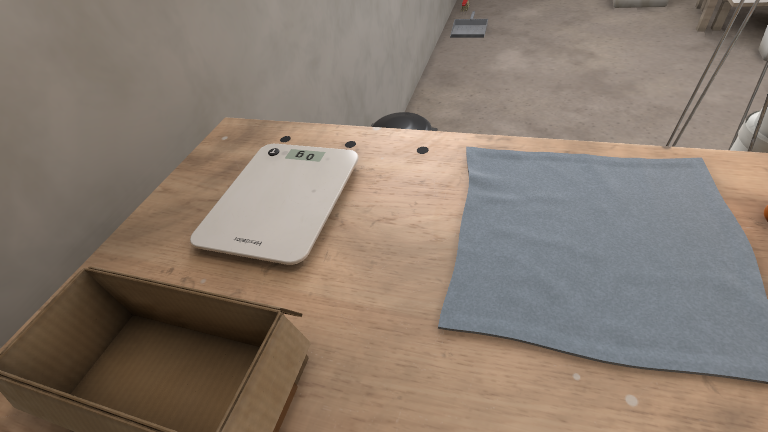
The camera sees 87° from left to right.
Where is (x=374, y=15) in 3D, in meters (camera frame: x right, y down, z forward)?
(-0.040, -0.845, 1.711)

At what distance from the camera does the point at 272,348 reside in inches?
12.94

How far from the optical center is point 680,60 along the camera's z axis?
92.55 inches

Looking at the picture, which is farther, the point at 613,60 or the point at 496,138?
the point at 613,60

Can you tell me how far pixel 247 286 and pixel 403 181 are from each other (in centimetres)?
25.2

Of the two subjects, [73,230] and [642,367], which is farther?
[73,230]

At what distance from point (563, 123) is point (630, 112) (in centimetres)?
34.3

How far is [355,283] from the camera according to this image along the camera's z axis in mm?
468

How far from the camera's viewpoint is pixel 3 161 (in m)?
0.53

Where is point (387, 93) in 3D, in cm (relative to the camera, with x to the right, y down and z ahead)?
(1.7, -60.4, 200.4)

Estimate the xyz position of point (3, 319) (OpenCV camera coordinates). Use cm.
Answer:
(-52.0, 14.2, 55.5)

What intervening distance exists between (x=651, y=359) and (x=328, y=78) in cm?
125.7

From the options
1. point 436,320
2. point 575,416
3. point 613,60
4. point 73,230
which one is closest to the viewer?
point 575,416

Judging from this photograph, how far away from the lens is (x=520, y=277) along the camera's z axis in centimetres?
44.1

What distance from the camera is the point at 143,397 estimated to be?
39.9 centimetres

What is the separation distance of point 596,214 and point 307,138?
17.82 inches

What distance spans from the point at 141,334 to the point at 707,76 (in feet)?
9.26

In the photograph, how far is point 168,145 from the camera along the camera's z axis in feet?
2.57

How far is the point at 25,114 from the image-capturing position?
21.64 inches

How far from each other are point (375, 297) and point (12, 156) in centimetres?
52.3

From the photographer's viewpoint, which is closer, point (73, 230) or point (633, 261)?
point (633, 261)

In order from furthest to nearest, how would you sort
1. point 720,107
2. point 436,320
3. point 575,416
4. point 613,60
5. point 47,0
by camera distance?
point 613,60, point 720,107, point 47,0, point 436,320, point 575,416

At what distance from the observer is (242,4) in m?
0.93
